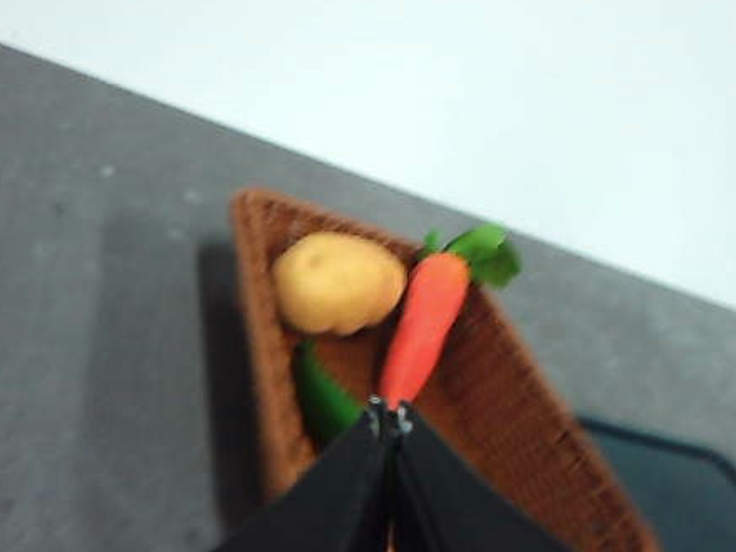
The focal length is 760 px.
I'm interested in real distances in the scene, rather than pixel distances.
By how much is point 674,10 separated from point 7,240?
2.376 ft

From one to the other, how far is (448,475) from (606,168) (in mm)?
892

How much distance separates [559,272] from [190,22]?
0.492 meters

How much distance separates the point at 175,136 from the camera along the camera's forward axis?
69.7 cm

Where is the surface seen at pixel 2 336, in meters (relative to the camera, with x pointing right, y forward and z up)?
(-0.175, 0.373, -0.029)

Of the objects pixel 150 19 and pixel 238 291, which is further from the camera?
pixel 150 19

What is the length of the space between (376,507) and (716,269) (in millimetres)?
1089

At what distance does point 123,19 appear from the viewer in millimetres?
701

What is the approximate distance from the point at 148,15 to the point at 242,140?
143 millimetres

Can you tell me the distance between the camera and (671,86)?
886 millimetres

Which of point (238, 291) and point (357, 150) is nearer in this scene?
point (238, 291)

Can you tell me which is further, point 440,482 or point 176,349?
point 176,349

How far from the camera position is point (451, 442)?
453 mm

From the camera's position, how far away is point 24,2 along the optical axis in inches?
26.53

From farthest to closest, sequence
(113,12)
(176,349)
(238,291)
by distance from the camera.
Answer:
(113,12) > (238,291) > (176,349)

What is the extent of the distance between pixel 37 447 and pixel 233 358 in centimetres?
13.6

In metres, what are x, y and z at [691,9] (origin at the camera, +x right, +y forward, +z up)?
(0.359, 0.838, 0.296)

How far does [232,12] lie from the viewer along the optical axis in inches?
28.45

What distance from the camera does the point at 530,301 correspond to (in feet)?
2.528

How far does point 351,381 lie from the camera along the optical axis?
0.461m

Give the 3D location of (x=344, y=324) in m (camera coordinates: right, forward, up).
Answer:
(-0.015, 0.472, -0.030)

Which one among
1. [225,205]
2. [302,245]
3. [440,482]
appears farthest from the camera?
[225,205]

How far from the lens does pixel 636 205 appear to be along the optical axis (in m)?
0.978
